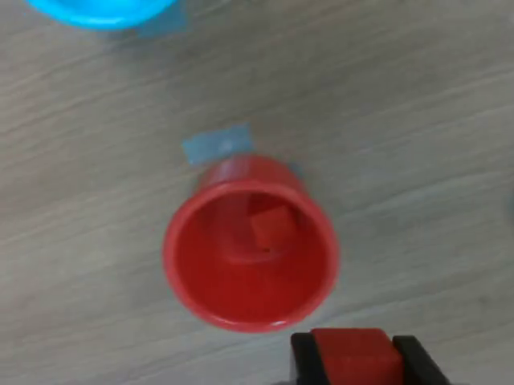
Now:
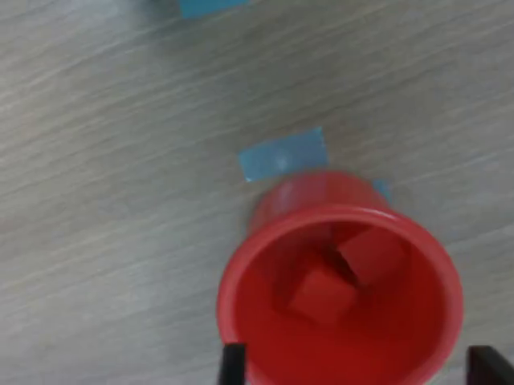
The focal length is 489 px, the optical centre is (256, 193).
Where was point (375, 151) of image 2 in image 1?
[287, 142]
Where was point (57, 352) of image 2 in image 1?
[37, 299]
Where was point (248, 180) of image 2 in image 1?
[190, 162]
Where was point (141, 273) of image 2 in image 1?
[106, 235]
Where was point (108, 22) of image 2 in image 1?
[78, 38]
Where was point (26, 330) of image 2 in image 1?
[12, 281]
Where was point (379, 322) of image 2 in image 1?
[287, 271]
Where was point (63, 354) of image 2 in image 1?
[43, 301]
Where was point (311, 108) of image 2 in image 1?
[238, 108]
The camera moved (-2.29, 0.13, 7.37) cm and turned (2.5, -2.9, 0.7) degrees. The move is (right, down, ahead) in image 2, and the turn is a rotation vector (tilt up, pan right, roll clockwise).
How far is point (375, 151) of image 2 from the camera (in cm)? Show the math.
Same point in image 1: (287, 142)
Lens distortion: small
Without the rotation = (287, 142) rotated by (-2.5, 2.9, -0.7) degrees = (311, 163)
Parallax in x = 311 - 375 = -64 px
Pixels from centre = 311 - 256 = 55 px
Depth = (focal length * move right - pixels from centre * move ahead) / parallax = (489 * (-2.29) - 55 * 7.37) / (-64) = (-1119.81 - 405.35) / (-64) = -1525.16 / (-64) = 23.8 cm
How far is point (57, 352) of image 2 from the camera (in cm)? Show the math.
Same point in image 1: (37, 299)
Lens distortion: small
Without the rotation = (37, 299) rotated by (-2.5, 2.9, -0.7) degrees = (65, 322)
Parallax in y = 322 - 352 = -30 px
Pixels from centre = 322 - 193 = 129 px
Depth = (focal length * move down - pixels from centre * move ahead) / parallax = (489 * 0.13 - 129 * 7.37) / (-30) = (63.57 - 950.73) / (-30) = -887.16 / (-30) = 29.6 cm
